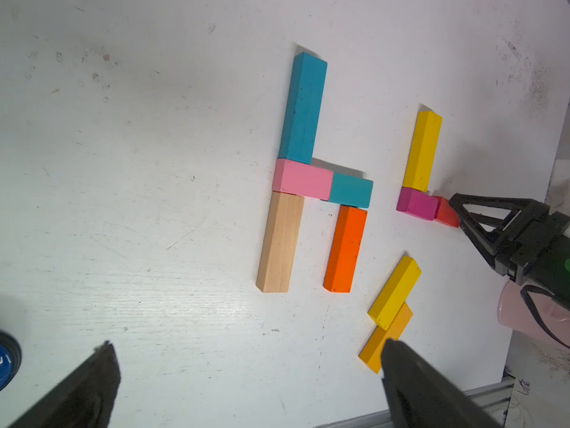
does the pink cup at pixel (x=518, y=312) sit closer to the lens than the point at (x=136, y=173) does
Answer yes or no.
no
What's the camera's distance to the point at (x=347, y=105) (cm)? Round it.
29 centimetres
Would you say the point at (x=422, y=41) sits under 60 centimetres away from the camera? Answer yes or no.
yes
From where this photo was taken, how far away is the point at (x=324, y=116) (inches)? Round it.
11 inches
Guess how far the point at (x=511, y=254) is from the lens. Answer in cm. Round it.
34 centimetres
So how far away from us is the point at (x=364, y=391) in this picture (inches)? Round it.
15 inches
